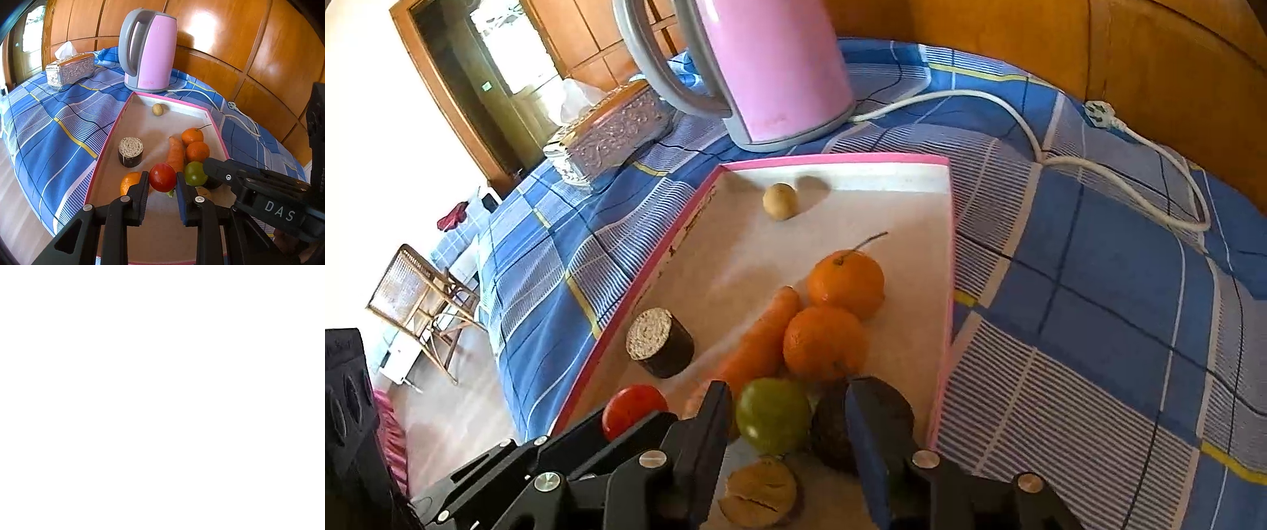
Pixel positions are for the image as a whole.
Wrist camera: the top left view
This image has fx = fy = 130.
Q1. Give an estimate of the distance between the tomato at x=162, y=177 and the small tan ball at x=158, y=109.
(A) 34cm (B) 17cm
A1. B

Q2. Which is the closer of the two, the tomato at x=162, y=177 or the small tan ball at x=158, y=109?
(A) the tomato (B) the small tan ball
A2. A

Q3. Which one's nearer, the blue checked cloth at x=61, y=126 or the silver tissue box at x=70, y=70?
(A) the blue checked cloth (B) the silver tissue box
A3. A

